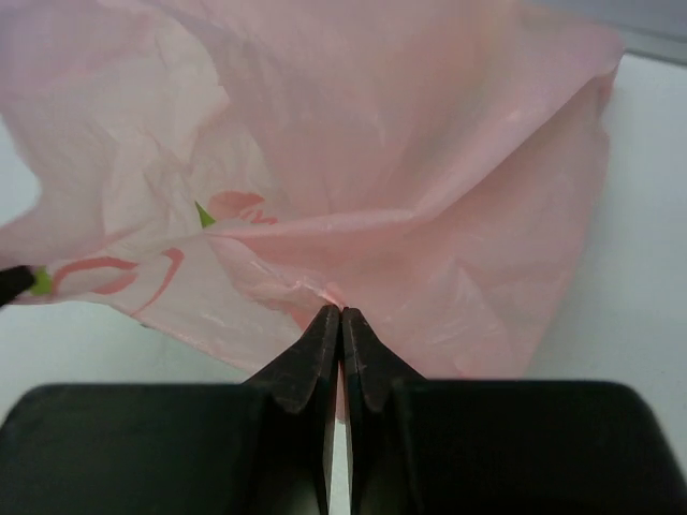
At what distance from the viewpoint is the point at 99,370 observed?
376 millimetres

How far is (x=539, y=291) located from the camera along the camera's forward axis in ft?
1.028

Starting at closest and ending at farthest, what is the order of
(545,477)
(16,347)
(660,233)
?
1. (545,477)
2. (660,233)
3. (16,347)

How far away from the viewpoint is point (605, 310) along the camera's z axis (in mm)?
300

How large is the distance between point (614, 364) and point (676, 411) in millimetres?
43

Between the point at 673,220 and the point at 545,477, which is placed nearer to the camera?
the point at 545,477

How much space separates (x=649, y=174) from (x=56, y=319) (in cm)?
52.6

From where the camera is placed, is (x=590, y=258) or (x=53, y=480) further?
(x=590, y=258)

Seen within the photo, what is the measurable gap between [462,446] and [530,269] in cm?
31.1

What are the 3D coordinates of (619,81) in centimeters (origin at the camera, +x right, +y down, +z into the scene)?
(22.7, -14.2, 33.9)

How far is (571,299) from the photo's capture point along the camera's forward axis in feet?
1.014

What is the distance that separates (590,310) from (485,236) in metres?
0.091

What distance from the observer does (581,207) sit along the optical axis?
32.8cm

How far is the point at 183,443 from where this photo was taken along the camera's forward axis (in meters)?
0.033

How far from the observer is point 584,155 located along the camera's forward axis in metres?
0.332

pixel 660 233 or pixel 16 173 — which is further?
pixel 16 173

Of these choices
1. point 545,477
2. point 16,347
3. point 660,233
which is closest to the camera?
point 545,477

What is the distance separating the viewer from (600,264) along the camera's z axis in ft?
1.009

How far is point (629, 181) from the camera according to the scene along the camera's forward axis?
1.039 ft

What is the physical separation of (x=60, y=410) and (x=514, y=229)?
321 millimetres

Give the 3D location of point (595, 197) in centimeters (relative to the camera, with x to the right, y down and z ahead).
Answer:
(20.2, -4.6, 33.1)

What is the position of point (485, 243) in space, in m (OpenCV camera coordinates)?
(0.109, -0.009, 0.314)

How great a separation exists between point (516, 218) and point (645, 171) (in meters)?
0.105
